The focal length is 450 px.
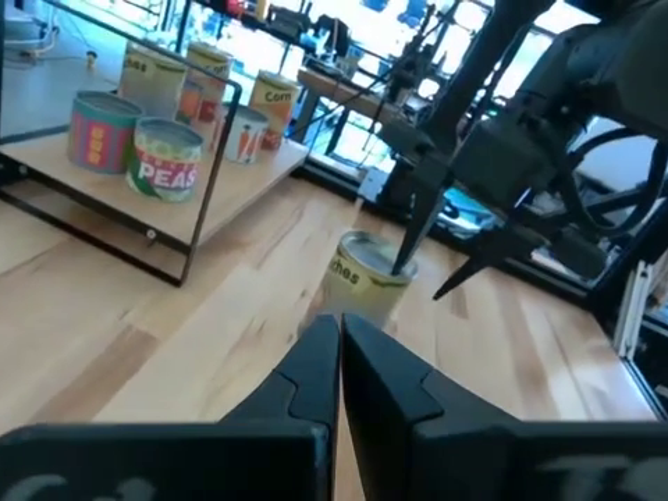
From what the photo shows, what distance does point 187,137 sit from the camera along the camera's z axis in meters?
0.417

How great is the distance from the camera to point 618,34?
0.828ft

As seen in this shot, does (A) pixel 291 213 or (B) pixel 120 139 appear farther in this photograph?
(A) pixel 291 213

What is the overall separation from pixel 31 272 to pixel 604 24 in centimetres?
42.2

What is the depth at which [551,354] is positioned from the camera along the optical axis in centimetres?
57.4

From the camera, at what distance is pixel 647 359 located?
0.762 meters

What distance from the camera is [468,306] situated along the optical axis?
59.6cm

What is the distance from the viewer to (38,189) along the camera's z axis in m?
0.414

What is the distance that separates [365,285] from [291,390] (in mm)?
288

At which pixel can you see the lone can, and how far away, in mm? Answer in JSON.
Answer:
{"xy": [366, 272], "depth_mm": 348}

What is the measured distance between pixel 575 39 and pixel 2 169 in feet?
1.525

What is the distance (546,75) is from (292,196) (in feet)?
1.374

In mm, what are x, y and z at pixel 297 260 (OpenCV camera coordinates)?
(-43, 12, 514)

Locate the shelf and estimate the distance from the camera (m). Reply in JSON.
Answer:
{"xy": [263, 176], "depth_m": 0.571}

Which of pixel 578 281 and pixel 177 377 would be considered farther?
pixel 578 281

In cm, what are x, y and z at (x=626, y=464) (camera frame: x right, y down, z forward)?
(2.3, 1.7, 3.8)

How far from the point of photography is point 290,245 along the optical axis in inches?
21.25

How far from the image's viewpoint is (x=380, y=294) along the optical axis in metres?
0.357

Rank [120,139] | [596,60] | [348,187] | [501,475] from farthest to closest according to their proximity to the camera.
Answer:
[348,187], [120,139], [596,60], [501,475]
